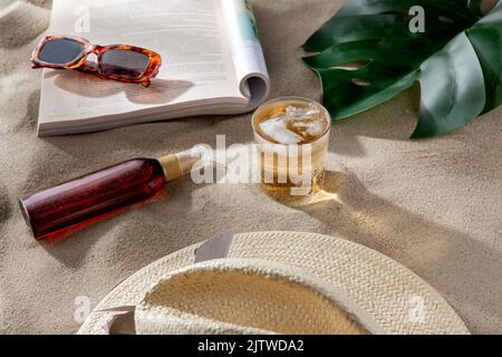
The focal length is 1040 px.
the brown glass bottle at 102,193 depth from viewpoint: 42 inches.
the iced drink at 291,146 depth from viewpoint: 42 inches.
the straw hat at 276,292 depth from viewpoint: 31 inches.
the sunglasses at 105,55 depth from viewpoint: 49 inches.
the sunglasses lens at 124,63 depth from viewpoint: 49 inches.
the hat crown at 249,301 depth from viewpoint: 32 inches.
